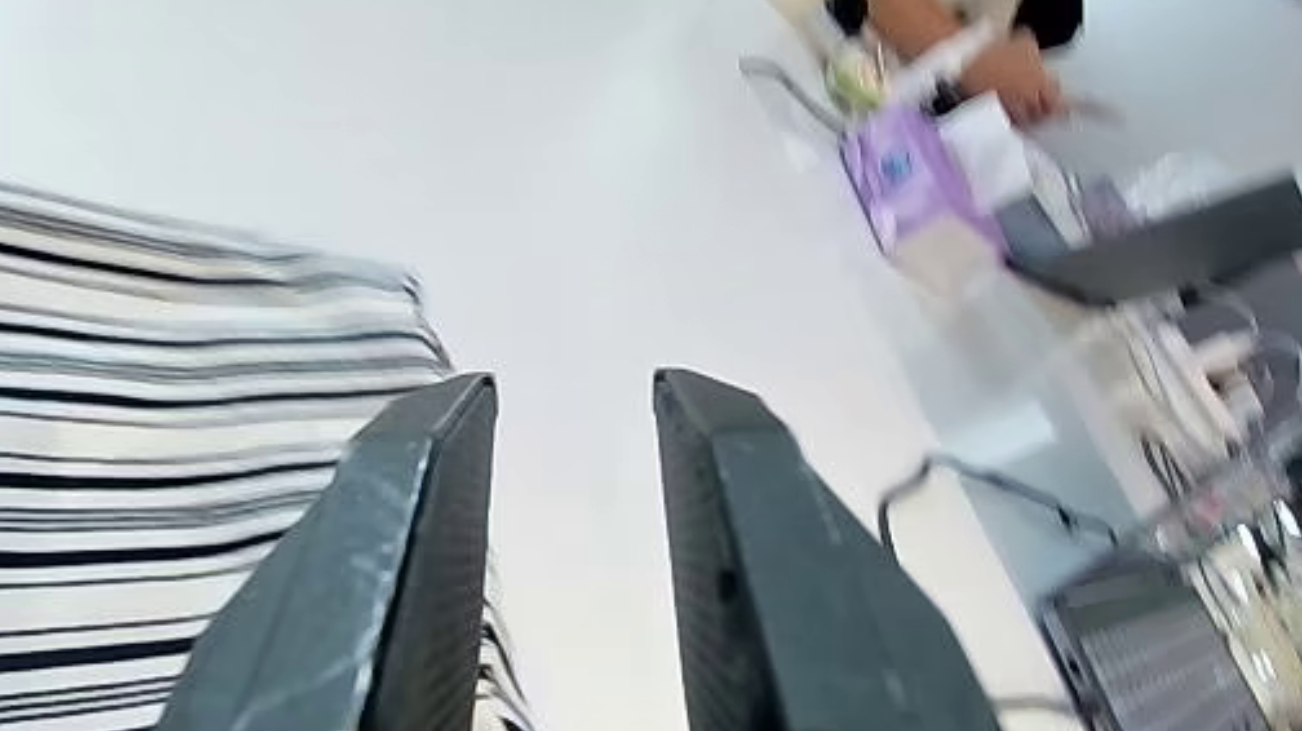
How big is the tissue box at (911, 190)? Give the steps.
Actual span ~ 16.1 cm
Opposite edges: (869, 119), (965, 282)
Span in pixels = sqrt((965 - 869)**2 + (282 - 119)**2) = 189 px
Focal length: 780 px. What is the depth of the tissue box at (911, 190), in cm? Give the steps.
Distance from the camera = focal length * actual span / span in pixels = 780 * 16.1 / 189 = 66.4 cm
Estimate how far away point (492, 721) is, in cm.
21.7
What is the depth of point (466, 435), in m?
0.08
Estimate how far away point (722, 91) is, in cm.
58.0
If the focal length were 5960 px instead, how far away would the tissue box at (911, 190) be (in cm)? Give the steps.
Distance from the camera = focal length * actual span / span in pixels = 5960 * 16.1 / 189 = 507.7 cm
